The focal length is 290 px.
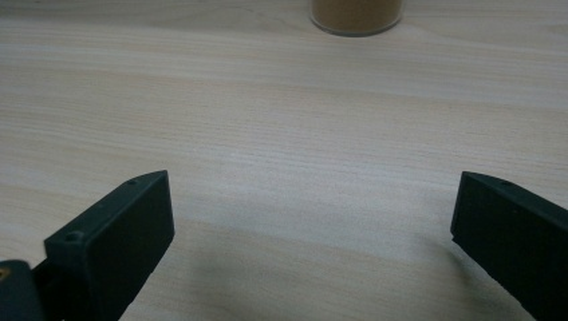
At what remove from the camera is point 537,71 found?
0.201 m

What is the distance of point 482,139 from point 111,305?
192mm

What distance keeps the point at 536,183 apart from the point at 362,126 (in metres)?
0.094

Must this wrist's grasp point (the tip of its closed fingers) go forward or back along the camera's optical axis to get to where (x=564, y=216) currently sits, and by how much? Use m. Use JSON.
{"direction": "back", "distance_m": 0.045}

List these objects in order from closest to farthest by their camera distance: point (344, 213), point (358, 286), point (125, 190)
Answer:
point (125, 190)
point (358, 286)
point (344, 213)

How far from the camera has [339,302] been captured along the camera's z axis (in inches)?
4.81

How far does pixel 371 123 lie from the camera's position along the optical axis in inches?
7.32

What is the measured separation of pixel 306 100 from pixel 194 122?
0.079m

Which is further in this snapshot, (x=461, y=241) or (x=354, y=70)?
(x=354, y=70)

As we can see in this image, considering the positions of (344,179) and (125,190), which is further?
(344,179)

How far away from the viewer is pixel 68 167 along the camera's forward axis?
0.188 metres

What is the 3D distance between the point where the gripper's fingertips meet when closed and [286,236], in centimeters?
4.5

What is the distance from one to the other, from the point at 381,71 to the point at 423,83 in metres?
0.032

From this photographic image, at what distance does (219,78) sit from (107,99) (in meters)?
0.090

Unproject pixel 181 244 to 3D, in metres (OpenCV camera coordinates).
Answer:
(-0.051, 0.042, 0.146)

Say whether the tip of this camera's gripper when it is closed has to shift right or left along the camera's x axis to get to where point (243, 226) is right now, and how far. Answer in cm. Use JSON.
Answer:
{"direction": "left", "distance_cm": 2.9}

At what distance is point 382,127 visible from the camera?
7.19 inches

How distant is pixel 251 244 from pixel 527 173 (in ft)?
0.488

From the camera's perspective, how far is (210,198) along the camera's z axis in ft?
0.532

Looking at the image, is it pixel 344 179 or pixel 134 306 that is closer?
pixel 134 306

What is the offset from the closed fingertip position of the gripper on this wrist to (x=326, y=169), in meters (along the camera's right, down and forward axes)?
(0.016, -0.001, 0.055)

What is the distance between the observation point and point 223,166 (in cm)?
17.6

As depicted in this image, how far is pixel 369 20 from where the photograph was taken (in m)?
0.240

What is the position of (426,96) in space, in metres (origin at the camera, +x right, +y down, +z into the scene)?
(0.097, -0.043, 0.196)

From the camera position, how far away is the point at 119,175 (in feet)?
0.587

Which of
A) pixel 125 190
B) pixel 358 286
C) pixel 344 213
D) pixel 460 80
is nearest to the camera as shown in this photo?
pixel 125 190

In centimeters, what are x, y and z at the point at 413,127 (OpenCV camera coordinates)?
(8.1, -2.0, 18.1)
